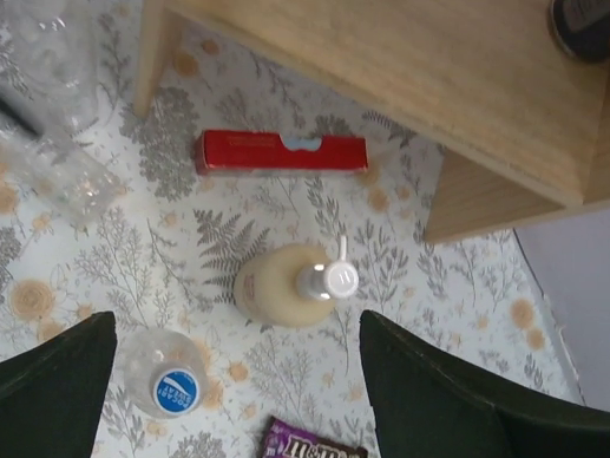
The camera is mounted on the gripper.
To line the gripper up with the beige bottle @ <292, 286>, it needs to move 0.044 metres right.
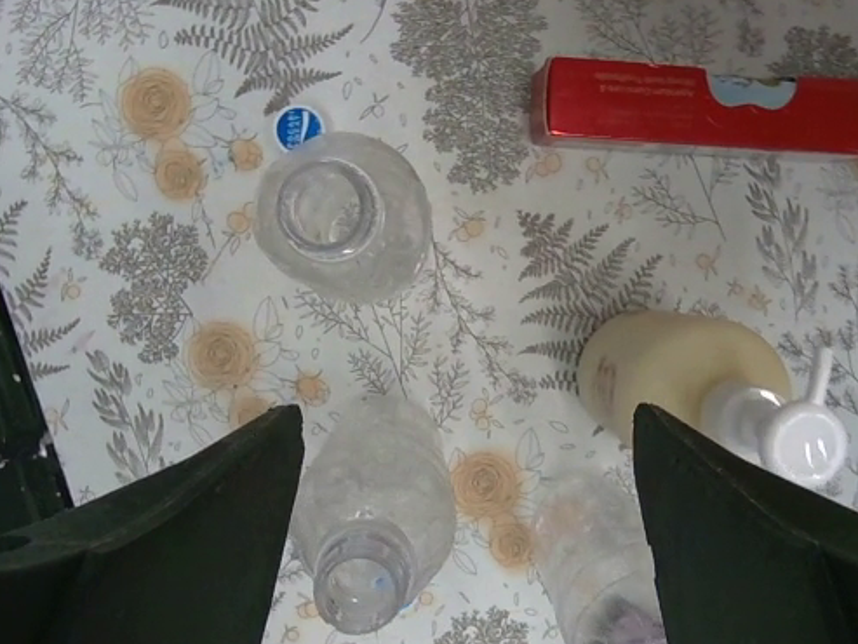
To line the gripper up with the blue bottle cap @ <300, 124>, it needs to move 0.094 metres left.
